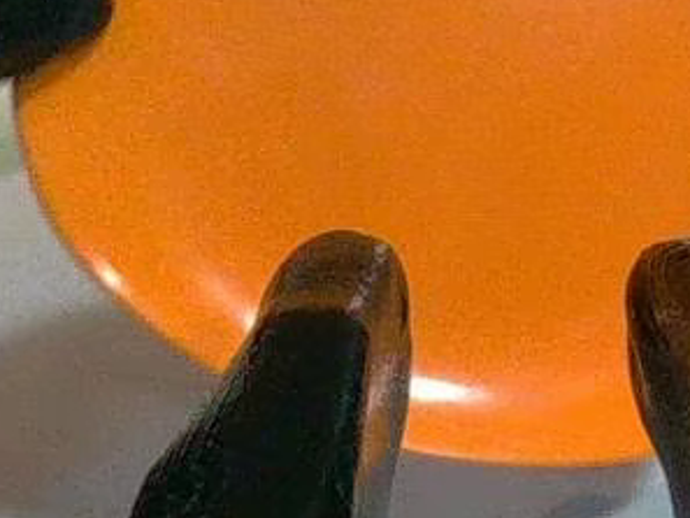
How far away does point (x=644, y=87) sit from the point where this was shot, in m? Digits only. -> 0.265
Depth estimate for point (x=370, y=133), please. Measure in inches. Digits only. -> 10.5
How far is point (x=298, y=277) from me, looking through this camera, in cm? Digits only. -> 8.9
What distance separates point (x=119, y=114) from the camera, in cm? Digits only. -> 24.1
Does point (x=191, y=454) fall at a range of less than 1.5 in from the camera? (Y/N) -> N
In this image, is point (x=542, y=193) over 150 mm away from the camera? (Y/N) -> Y
